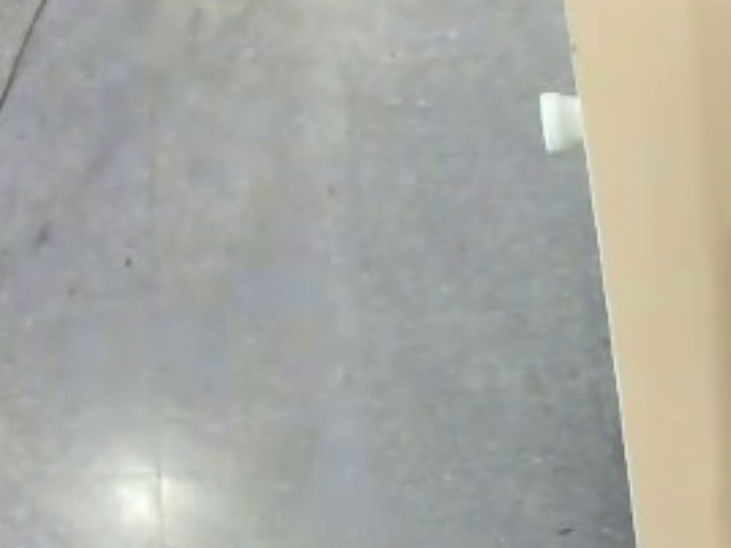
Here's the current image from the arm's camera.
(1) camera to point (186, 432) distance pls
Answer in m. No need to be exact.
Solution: About 1.32 metres from the camera.
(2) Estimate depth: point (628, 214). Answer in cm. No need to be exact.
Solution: It's about 37 centimetres away.
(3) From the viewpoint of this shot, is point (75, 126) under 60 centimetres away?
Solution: no
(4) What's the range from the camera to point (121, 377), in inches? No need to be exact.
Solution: About 53 inches.
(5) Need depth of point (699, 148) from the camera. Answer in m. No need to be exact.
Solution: I'd estimate 0.37 metres.
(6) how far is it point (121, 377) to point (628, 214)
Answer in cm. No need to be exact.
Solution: The distance is about 108 centimetres.
